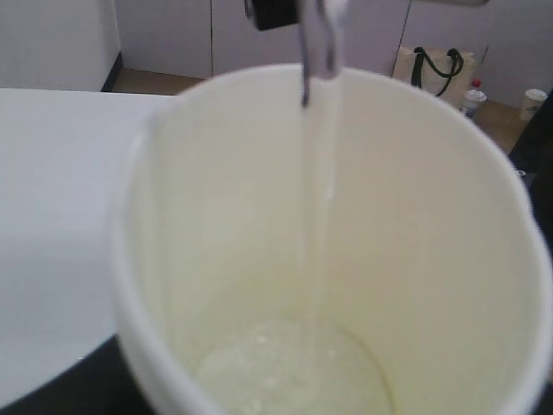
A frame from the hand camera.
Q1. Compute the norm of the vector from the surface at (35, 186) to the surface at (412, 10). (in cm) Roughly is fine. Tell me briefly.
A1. From the surface at (35, 186) to the surface at (412, 10) it is 184 centimetres.

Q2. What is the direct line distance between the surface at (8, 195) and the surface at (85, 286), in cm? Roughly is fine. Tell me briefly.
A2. The distance of the surface at (8, 195) from the surface at (85, 286) is about 11 centimetres.

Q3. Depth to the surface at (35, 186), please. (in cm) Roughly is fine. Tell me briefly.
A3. The camera is separated from the surface at (35, 186) by 34 centimetres.

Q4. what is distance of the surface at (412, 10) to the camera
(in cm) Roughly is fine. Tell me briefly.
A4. The estimated depth of the surface at (412, 10) from the camera is 185 centimetres.

